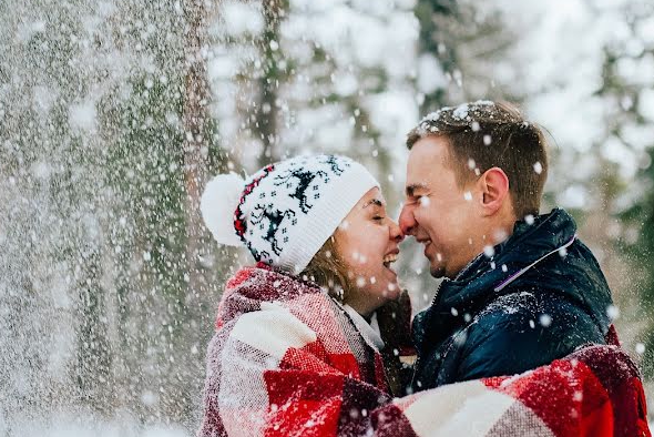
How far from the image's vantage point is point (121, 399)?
4348 millimetres

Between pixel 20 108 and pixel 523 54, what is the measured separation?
16.2ft

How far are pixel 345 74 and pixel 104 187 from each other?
220 centimetres

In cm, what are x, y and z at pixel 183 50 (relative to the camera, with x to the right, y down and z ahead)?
(-92, -108, 384)

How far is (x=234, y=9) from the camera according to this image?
403cm

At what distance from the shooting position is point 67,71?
158 inches

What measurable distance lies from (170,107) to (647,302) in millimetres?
8660

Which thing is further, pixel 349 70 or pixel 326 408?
pixel 349 70

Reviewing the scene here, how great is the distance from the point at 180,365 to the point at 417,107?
3.05m

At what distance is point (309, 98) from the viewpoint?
4922 mm

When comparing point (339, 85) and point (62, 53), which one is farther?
point (339, 85)

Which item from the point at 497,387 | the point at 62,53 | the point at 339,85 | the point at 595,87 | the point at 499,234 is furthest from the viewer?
the point at 595,87

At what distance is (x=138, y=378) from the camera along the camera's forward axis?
4.21 metres

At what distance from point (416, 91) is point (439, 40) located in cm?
52

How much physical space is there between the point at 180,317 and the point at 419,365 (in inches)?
96.9

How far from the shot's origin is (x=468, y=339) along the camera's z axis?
1533 mm

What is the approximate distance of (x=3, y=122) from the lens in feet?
13.8

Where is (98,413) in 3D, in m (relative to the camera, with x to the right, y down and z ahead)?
(-1.76, 1.49, 4.43)

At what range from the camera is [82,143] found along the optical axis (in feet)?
13.2

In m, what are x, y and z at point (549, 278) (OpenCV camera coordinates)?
(0.60, 0.16, 1.61)

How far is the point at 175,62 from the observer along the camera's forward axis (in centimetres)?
383

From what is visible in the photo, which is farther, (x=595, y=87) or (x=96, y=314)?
(x=595, y=87)

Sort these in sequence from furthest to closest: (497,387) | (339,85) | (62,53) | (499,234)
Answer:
(339,85), (62,53), (499,234), (497,387)
